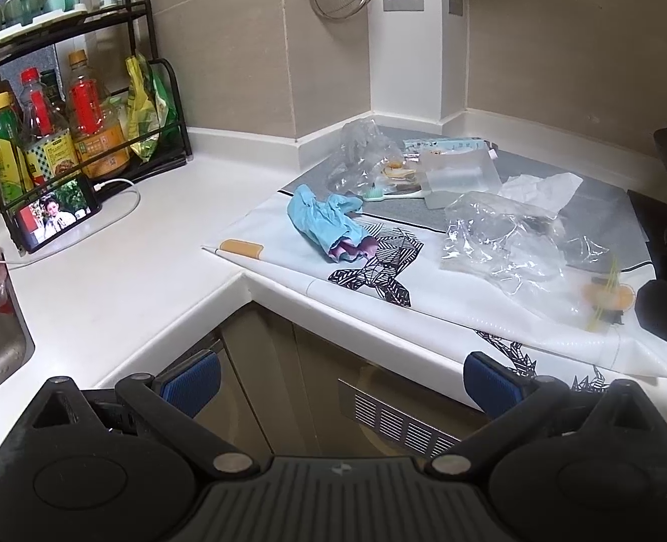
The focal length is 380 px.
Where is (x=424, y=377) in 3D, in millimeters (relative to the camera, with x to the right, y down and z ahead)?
(75, 90, 298)

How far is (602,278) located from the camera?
1.073ft

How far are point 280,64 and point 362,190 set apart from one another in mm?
234

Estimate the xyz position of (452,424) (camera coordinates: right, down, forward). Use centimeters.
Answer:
(12.1, 15.9, 34.8)

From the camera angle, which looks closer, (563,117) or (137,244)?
(137,244)

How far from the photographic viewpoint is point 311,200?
0.42 meters

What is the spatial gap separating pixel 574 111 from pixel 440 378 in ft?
2.04

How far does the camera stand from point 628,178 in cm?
54.5

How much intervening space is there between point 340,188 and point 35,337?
444 mm

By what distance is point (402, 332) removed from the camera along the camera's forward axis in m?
0.30

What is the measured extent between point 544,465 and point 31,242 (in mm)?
691

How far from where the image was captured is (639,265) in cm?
31.0

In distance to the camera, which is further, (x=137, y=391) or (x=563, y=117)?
(x=563, y=117)

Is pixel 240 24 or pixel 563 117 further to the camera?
pixel 563 117

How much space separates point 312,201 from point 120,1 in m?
0.62

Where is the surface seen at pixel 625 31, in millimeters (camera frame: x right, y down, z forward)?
(530, -436, 413)

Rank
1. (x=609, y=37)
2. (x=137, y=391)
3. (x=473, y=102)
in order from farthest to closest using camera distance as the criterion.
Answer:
(x=473, y=102), (x=609, y=37), (x=137, y=391)

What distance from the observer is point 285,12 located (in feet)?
1.45

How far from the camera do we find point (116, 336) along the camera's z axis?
325mm

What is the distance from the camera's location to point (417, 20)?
53.7 centimetres

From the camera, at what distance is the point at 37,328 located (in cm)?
33.9

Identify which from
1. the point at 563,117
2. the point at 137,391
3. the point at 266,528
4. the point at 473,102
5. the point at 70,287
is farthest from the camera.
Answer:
the point at 473,102

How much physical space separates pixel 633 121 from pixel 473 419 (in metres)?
0.64
